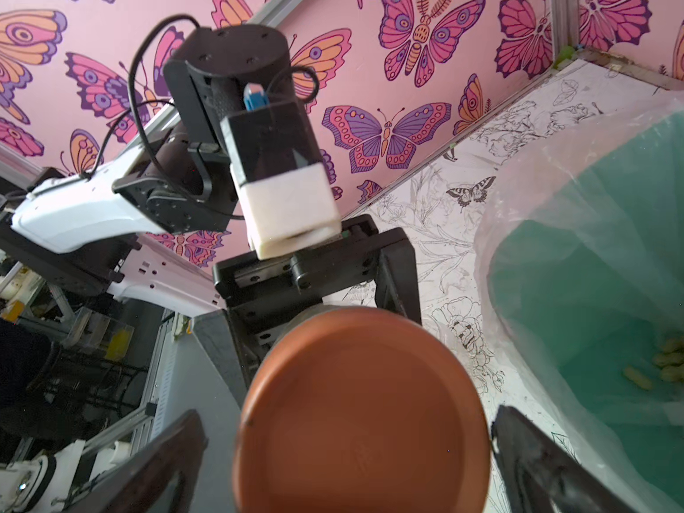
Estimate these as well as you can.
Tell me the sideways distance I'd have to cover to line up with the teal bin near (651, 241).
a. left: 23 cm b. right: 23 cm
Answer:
b.
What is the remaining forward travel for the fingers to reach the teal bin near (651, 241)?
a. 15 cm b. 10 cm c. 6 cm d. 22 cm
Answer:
a.
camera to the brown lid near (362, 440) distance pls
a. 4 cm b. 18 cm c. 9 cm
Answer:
c.
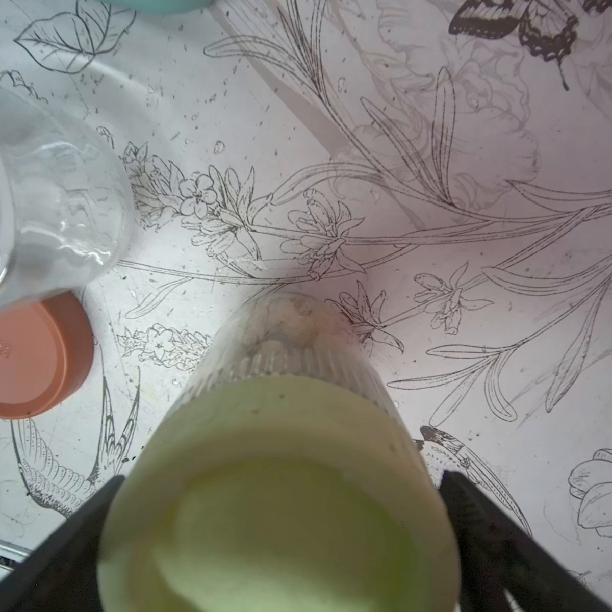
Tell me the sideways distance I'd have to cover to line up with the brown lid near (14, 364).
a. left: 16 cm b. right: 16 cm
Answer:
a.
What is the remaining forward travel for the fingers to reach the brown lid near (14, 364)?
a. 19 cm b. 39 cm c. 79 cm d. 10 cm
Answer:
d.
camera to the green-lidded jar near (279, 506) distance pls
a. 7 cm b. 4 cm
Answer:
a.
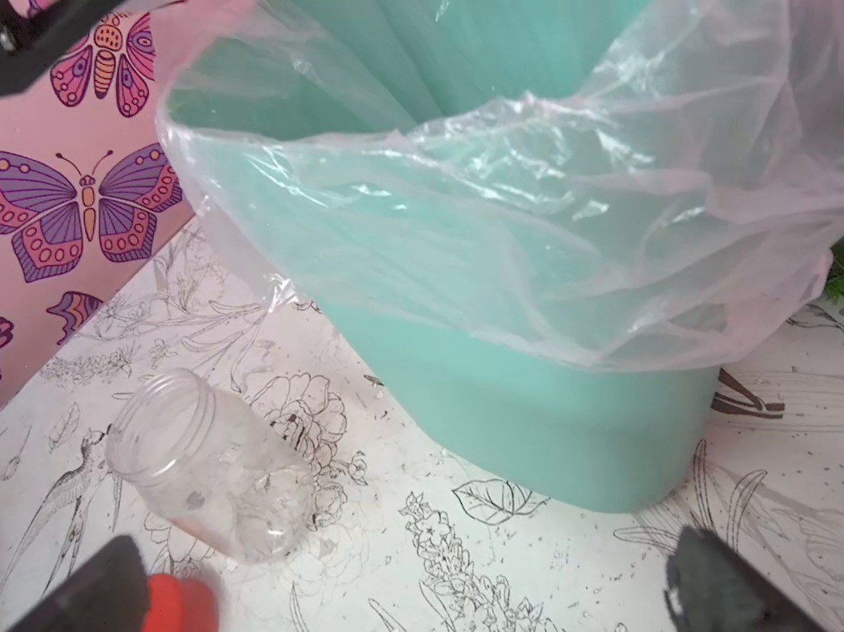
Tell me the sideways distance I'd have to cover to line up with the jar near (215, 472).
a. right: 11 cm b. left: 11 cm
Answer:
b.
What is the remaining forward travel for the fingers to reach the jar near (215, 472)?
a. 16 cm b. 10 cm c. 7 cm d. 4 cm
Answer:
a.
